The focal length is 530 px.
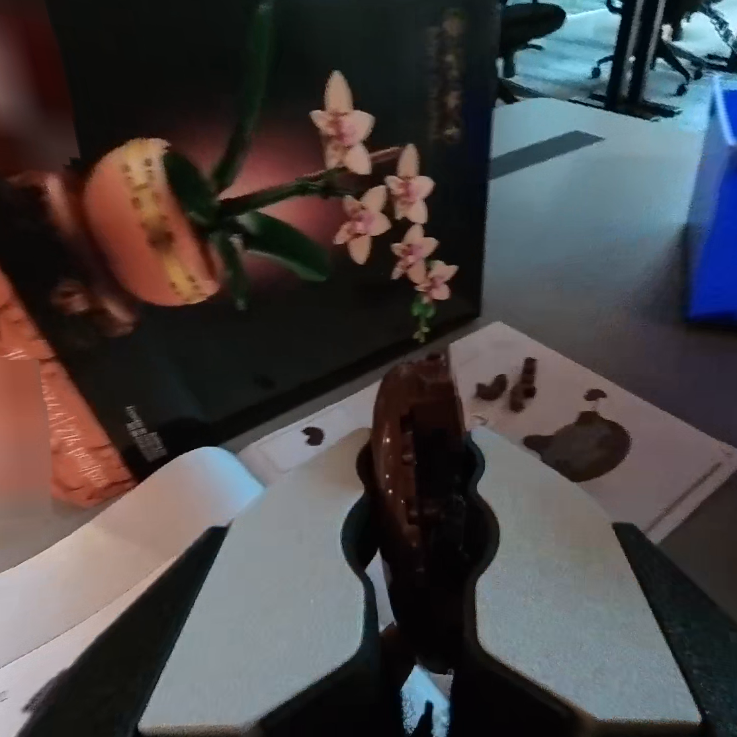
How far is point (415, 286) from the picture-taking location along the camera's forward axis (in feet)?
1.060

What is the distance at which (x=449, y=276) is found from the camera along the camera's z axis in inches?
13.23

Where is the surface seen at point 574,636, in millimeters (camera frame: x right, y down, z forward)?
(28, 37, 65)

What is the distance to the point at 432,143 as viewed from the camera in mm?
287

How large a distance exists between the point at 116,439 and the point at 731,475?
0.967 feet

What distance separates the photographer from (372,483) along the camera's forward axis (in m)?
0.115

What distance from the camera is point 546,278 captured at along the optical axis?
1.349ft

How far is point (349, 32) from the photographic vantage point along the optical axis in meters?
0.243

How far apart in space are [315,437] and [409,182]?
0.138m

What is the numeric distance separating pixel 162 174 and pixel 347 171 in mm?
81

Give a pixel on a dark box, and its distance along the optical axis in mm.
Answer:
(196, 110), 223 mm

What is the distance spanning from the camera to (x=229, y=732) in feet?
0.189

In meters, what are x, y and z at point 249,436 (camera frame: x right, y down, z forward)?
(-0.063, 0.040, 0.296)

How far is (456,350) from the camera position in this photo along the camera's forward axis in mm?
345

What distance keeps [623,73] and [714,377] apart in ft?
10.699

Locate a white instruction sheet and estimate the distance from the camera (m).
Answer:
[678,454], 0.255 m
